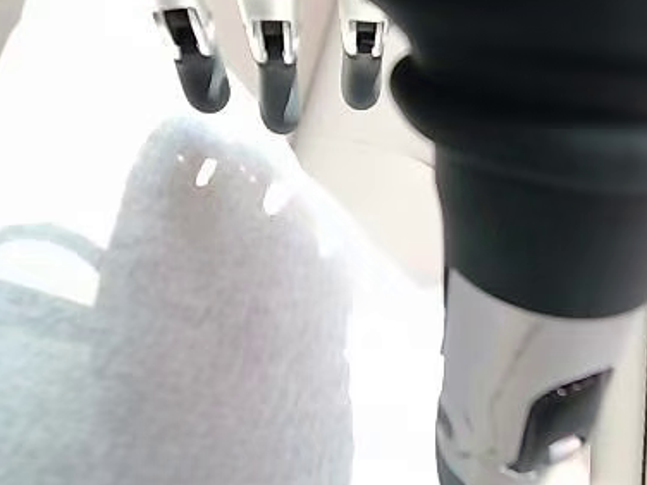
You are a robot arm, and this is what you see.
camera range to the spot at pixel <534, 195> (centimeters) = 6
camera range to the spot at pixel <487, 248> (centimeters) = 7
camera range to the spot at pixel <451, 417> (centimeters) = 9
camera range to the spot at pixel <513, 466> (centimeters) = 9
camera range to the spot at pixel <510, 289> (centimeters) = 7
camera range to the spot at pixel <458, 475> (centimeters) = 10
